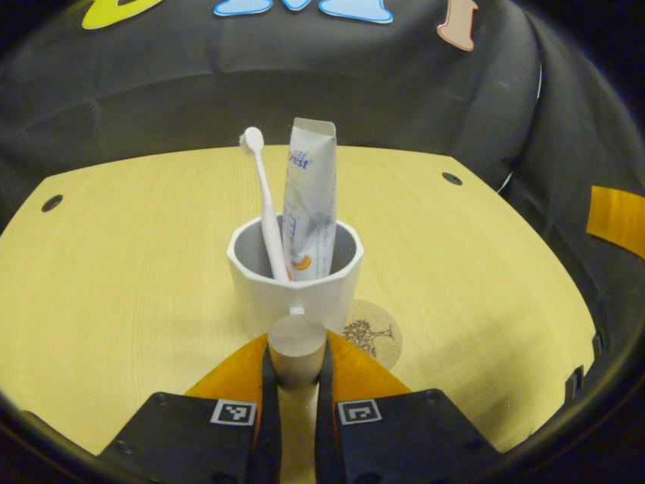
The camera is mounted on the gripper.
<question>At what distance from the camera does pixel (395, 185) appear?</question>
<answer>It's 45.2 cm away.</answer>
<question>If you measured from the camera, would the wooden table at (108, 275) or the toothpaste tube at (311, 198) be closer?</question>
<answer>the toothpaste tube</answer>
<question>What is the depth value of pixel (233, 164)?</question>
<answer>43.2 cm.</answer>
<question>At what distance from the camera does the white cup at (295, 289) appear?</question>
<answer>Roughly 11.9 cm from the viewpoint.</answer>
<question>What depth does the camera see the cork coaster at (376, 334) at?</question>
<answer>It's about 22.5 cm away.</answer>
